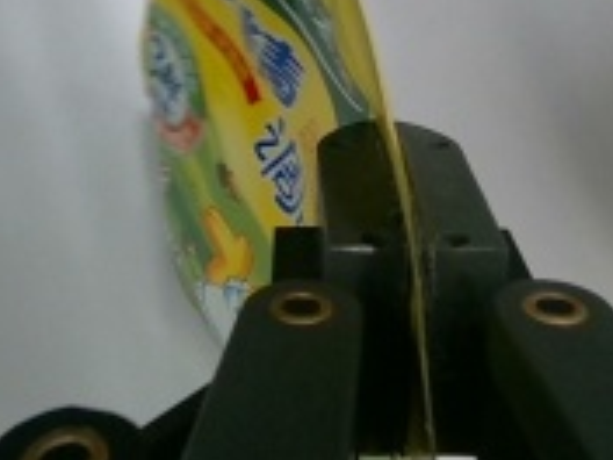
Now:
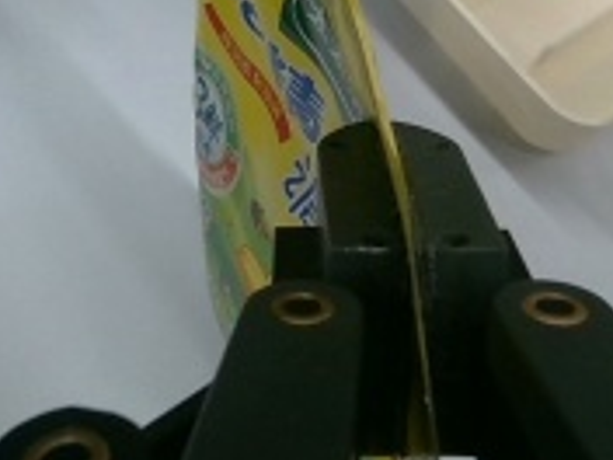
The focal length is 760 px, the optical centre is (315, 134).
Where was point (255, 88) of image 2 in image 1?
moved
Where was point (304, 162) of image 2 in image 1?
moved
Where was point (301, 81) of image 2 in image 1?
moved
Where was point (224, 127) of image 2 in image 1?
moved
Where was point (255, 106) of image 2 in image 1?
moved
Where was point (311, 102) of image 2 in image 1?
moved
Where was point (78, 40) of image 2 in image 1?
hidden
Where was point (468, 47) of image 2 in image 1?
out of view
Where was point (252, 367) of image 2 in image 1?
on the gripper
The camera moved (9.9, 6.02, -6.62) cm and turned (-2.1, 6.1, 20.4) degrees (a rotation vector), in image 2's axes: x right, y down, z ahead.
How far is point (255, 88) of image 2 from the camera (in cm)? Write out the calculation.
In image 1: it moved, so can't triangulate
Depth by eye ~ 15.7 cm
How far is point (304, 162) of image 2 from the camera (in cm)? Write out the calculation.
In image 1: it moved, so can't triangulate
Depth by eye ~ 15.0 cm
